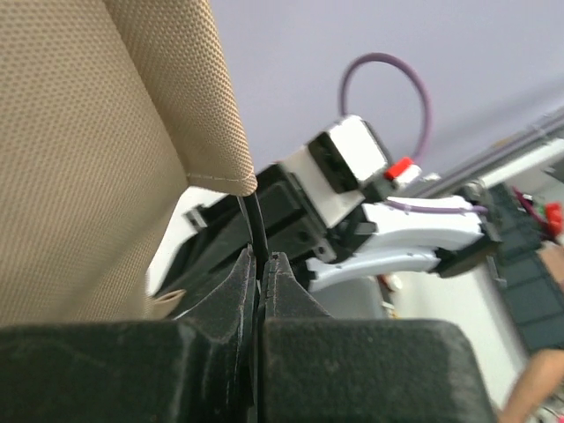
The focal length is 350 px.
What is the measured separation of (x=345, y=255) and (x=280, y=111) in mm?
404

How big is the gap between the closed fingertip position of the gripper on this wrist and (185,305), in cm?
8.0

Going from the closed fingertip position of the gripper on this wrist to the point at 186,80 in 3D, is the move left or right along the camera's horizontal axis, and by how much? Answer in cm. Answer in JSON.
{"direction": "left", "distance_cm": 2.2}

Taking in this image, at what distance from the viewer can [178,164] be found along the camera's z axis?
0.124 meters

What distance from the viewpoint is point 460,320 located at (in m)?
2.100

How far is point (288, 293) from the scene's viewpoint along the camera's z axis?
94mm

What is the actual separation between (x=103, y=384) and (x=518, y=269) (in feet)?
8.128

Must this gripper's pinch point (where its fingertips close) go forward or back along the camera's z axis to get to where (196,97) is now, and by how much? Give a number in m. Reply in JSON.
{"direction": "back", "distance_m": 0.046}

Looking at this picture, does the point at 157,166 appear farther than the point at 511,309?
No

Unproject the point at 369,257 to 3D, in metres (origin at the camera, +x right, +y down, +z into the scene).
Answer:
(0.119, 0.058, 0.480)

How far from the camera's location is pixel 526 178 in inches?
91.03

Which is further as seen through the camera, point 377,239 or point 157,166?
point 377,239

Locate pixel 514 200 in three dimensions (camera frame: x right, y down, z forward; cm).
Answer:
(148.9, -9.9, 221.2)

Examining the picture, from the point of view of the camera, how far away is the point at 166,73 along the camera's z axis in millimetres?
99

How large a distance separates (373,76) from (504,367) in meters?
1.924

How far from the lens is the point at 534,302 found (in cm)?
191.2

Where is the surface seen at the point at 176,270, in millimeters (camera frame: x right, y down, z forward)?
(-74, 37, 235)

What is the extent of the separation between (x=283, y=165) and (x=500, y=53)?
0.564 m

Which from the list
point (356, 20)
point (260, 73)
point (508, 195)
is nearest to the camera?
point (356, 20)

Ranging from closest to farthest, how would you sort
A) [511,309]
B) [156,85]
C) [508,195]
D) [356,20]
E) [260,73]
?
1. [156,85]
2. [356,20]
3. [260,73]
4. [511,309]
5. [508,195]

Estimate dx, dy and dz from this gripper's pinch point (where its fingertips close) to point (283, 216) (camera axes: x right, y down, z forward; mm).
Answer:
(6, -18, 76)

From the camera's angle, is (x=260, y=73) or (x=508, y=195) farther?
(x=508, y=195)

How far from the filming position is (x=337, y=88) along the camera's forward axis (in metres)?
0.639

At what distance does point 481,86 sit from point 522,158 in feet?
0.553

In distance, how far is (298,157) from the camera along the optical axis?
23.5cm

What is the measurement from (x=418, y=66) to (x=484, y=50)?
0.108 m

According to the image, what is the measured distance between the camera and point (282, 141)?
722mm
